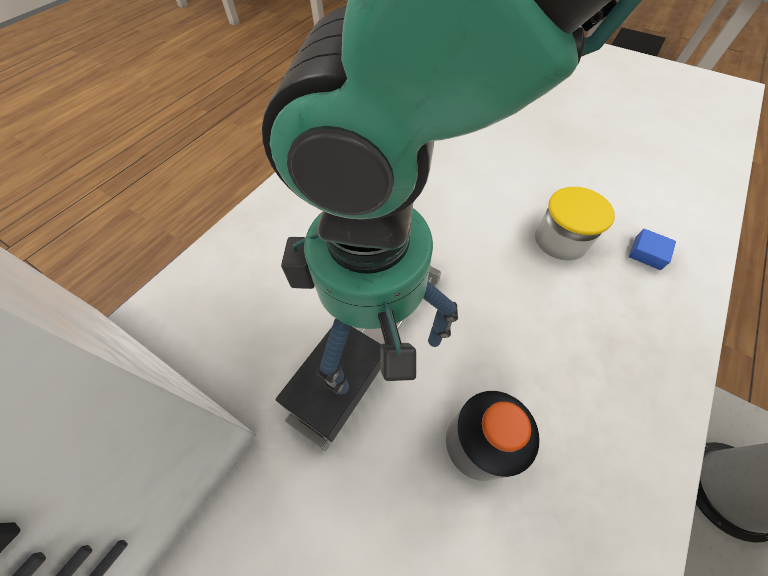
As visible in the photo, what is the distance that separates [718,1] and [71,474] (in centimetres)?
325.5

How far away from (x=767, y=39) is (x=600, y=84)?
291.4 cm

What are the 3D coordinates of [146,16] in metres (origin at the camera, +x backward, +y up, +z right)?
(-2.777, 2.137, -1.869)

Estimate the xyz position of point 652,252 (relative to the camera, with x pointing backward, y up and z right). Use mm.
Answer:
(-602, 61, 458)

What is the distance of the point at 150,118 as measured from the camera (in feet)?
6.85

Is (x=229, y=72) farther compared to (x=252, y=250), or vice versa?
(x=229, y=72)

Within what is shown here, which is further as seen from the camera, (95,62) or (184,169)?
(95,62)

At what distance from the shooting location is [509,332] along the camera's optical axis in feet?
1.83

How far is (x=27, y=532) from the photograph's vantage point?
0.23 m

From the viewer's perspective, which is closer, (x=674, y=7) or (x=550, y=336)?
(x=550, y=336)

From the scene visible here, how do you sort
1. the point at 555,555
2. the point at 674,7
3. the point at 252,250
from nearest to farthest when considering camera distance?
the point at 555,555 < the point at 252,250 < the point at 674,7

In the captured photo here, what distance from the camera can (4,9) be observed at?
2.74m

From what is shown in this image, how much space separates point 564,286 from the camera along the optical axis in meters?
0.60

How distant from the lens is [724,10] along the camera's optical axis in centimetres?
271.1

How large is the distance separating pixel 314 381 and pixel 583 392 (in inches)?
15.03

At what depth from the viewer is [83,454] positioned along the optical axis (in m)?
0.24

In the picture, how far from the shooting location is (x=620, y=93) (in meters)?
0.89

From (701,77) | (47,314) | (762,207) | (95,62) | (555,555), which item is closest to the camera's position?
(47,314)

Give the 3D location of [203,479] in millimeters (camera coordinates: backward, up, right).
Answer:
(-411, -223, -210)

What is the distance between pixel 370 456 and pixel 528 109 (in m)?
0.85

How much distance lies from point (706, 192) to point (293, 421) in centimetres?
88.5

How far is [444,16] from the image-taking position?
10.9 centimetres

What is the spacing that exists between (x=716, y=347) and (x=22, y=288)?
831 millimetres
